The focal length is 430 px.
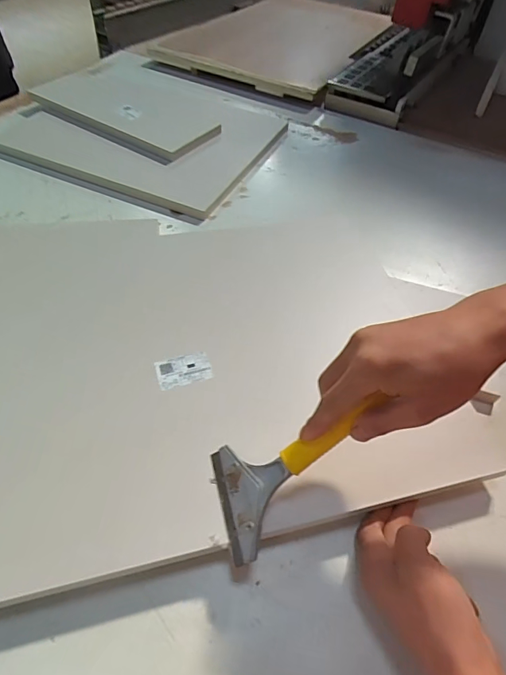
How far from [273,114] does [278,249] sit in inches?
18.17

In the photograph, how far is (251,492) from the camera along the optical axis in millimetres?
366

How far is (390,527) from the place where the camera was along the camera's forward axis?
1.282ft

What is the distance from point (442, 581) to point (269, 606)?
14.3cm

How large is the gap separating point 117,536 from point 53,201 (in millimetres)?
543

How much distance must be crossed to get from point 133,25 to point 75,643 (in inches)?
61.02

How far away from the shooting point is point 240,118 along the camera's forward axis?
3.110 feet

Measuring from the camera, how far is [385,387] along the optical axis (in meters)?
0.305

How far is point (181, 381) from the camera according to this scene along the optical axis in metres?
0.462

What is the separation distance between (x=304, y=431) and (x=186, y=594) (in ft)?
0.573

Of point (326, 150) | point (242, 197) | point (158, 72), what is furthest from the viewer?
point (158, 72)

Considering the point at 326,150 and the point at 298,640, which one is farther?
the point at 326,150

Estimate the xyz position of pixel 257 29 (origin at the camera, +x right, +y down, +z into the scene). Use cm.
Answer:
(1.1, -81.7, 113.0)

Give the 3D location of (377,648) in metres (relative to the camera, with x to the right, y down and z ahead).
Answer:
(0.100, 0.251, 0.343)

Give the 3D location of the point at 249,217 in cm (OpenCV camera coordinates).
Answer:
(-0.6, -20.4, 72.3)

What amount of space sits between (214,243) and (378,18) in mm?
1211

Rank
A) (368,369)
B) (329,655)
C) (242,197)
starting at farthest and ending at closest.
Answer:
(242,197) > (329,655) > (368,369)

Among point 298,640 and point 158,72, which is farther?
point 158,72

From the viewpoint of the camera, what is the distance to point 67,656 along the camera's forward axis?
334 millimetres

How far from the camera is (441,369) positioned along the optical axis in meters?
0.293

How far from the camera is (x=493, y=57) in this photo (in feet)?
4.112

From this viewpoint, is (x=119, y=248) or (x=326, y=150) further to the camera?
(x=326, y=150)

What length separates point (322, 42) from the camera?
121.0 centimetres
